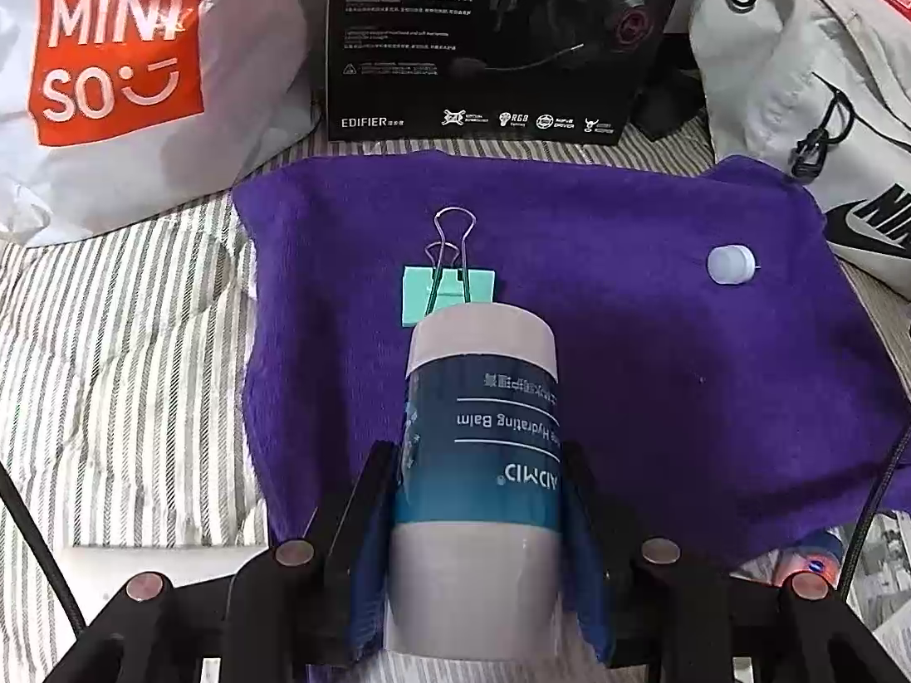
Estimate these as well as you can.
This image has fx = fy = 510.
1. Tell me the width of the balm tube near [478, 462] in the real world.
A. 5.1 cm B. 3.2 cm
B
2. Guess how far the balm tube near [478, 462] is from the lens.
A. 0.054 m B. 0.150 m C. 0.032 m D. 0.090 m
D
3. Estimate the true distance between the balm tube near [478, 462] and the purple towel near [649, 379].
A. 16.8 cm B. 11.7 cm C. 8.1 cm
A
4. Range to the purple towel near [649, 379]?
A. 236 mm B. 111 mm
A
